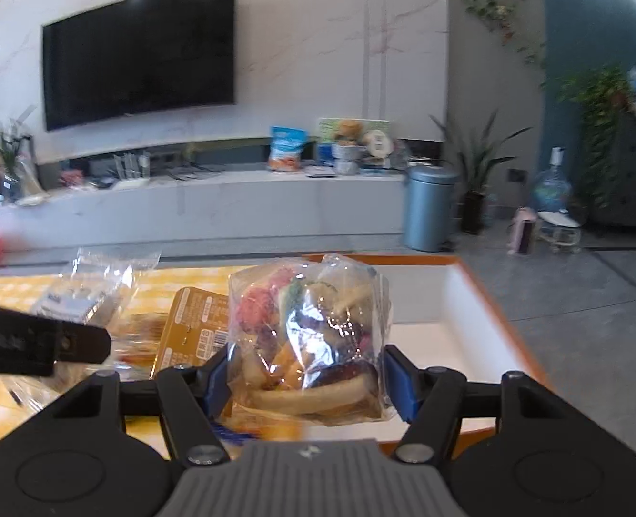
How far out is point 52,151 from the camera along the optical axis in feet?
5.803

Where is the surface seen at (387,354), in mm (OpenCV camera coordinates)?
(24, 33, 119)

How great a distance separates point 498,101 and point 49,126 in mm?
2777

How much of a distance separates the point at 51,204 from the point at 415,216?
6.734 ft

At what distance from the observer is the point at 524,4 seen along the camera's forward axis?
1587 millimetres

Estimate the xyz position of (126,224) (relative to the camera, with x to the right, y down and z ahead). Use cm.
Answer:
(-105.0, -19.3, 176.4)

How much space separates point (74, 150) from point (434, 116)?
2225mm

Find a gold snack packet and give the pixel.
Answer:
(196, 326)

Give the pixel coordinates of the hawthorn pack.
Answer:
[88, 293]

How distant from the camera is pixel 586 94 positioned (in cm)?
170.3

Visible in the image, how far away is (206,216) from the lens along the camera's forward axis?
179.3 cm

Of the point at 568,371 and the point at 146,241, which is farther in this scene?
the point at 146,241

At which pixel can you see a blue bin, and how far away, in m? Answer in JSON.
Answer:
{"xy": [429, 207], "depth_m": 1.642}

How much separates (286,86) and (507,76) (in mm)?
1391

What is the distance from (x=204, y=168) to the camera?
193.8cm

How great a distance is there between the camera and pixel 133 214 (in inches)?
68.63

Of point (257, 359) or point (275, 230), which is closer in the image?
point (257, 359)

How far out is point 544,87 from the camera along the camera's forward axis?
5.959ft

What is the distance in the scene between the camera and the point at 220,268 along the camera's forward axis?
2.221 ft

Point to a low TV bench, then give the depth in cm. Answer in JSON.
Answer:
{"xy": [222, 202], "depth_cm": 177.2}
